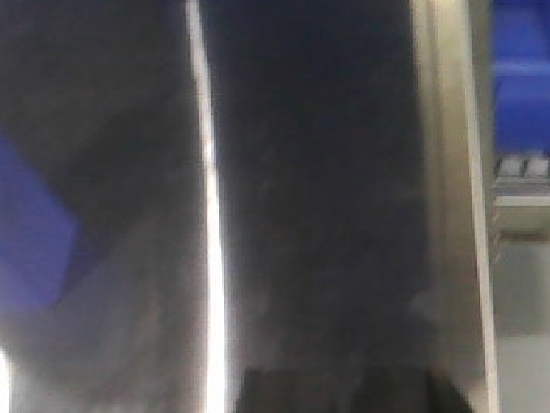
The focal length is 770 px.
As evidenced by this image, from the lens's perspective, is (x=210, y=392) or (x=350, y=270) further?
(x=350, y=270)

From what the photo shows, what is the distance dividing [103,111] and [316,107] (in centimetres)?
10.7

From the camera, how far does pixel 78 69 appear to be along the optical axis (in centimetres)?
42.0

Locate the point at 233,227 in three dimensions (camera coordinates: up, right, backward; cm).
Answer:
(-0.9, -1.7, -33.4)

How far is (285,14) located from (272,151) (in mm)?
96

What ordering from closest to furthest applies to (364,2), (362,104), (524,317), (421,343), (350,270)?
(421,343) < (350,270) < (362,104) < (364,2) < (524,317)

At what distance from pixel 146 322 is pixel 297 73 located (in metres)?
0.148

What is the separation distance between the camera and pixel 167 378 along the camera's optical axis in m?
0.296

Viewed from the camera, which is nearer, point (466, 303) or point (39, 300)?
point (466, 303)

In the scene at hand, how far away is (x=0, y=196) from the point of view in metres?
0.297

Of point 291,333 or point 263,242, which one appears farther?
point 263,242

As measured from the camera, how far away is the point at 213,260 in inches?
12.77

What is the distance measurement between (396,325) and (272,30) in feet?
0.616

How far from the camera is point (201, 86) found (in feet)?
1.288

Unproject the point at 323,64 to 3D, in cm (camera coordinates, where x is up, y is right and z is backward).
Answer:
(7.1, 2.5, -38.8)

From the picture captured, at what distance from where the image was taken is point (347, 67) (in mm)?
383

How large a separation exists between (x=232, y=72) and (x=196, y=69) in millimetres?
19

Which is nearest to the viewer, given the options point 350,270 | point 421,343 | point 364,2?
point 421,343

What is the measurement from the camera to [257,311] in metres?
0.305

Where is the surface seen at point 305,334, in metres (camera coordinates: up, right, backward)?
(-0.049, 0.012, -0.294)

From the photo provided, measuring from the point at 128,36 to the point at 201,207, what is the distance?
0.428ft

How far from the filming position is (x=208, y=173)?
35.6 cm

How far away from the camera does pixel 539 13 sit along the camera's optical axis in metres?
1.266
